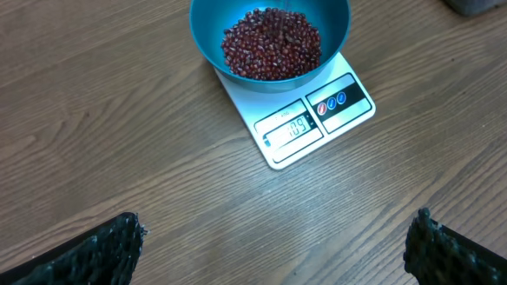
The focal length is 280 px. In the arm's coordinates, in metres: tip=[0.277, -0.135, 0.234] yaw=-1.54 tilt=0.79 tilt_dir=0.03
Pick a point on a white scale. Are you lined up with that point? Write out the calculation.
White scale: at (296, 119)
Where the gripper would land, going straight down: (276, 228)
Gap right in the image ~ 0.023 m
Gap up in the image ~ 0.126 m
Image right, in the arm's axes = (cos(yaw), sin(yaw)) = (cos(-1.54), sin(-1.54)) = (0.031, -1.000)
Image up, in the arm's axes = (-sin(yaw), cos(yaw)) = (1.000, 0.031)
Move = gap right * image right + gap up * image up = 0.023 * (0.031, -1.000) + 0.126 * (1.000, 0.031) = (0.127, -0.019) m
Target = tip + move = (0.277, -0.135) + (0.127, -0.019) = (0.404, -0.154) m
Length of the move = sqrt(0.127**2 + (-0.019)**2) = 0.128 m
Lined up (within 0.02 m)? 0.128 >= 0.02, so no
